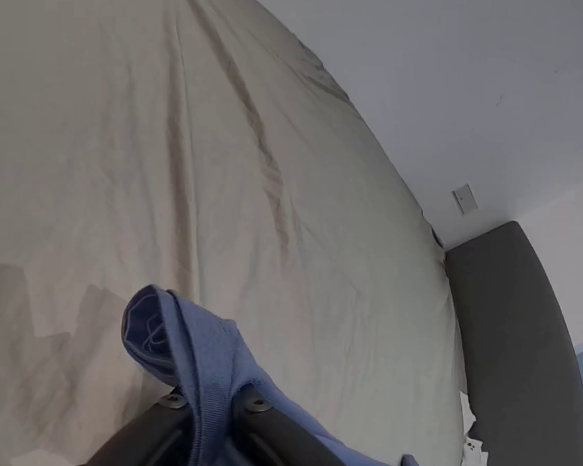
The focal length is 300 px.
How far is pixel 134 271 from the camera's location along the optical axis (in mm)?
184

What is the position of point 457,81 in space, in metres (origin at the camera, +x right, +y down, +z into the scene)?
(0.787, -0.680, 1.138)

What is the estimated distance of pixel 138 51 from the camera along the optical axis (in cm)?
28.5

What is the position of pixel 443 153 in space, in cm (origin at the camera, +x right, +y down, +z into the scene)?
(77.6, -39.5, 136.3)

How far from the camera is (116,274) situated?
172 mm

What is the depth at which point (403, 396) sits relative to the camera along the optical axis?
46.3 centimetres

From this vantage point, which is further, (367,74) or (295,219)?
(367,74)

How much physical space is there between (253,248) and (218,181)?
0.078 metres

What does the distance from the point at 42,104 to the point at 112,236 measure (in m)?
0.132

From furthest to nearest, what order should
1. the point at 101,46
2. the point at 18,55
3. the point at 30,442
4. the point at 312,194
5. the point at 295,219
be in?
the point at 312,194, the point at 295,219, the point at 101,46, the point at 18,55, the point at 30,442

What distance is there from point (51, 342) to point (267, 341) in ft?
0.595

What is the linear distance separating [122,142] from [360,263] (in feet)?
1.352

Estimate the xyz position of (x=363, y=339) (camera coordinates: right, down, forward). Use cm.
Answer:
(10.9, 15.1, 40.9)

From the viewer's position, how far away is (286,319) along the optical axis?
11.46 inches

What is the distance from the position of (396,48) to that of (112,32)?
1.219 metres

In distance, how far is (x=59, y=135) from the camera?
6.72 inches

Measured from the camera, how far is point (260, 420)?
7.4 cm

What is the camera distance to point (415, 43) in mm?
1077

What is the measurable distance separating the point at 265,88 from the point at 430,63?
101.6 centimetres

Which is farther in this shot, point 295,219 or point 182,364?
point 295,219

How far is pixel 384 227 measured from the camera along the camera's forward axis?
743 millimetres

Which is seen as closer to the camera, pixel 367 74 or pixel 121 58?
pixel 121 58

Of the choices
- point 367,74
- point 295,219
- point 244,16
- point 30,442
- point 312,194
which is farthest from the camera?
point 367,74
